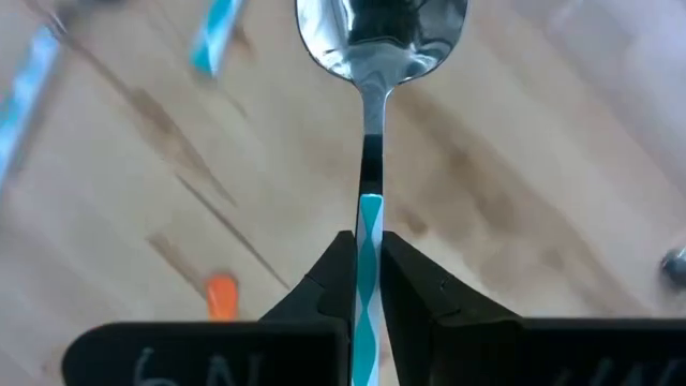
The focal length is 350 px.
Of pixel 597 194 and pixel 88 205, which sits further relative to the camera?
pixel 88 205

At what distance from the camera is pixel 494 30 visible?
18.4cm

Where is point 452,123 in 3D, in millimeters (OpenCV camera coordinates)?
(62, -37, 192)

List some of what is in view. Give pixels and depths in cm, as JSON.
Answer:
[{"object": "teal-handled spoon", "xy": [371, 128], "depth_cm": 9.4}]

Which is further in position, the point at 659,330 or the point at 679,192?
the point at 679,192

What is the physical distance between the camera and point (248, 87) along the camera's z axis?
197 millimetres

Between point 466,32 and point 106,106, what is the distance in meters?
0.209

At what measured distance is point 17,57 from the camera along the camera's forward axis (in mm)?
204

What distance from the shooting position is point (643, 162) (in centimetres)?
18.8

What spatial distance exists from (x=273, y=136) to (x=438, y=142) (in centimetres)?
9.3

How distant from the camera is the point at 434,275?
7.6 cm

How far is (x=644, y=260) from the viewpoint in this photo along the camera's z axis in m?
0.195

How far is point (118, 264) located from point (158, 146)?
3.16 inches

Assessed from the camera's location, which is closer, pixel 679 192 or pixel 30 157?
pixel 679 192

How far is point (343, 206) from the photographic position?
20.3cm

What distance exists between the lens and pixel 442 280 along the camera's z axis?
0.074m

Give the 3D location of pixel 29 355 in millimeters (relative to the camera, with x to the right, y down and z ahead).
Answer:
(-208, 110, 231)

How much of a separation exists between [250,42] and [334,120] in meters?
0.064
